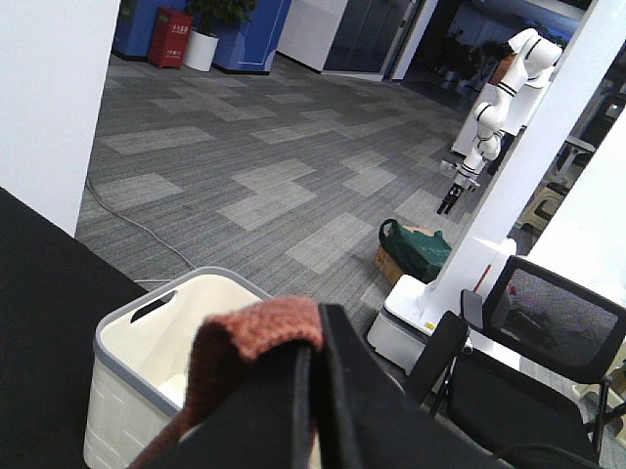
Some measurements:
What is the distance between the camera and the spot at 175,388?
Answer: It's 0.75 m away.
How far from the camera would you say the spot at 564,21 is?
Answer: Maybe 6.62 m.
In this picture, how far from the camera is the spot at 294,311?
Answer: The spot at 294,311 sits about 0.11 m away.
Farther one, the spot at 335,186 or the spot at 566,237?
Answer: The spot at 335,186, by depth.
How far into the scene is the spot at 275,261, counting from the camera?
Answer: 2.57 m from the camera.
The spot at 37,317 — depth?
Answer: The depth is 0.80 m.
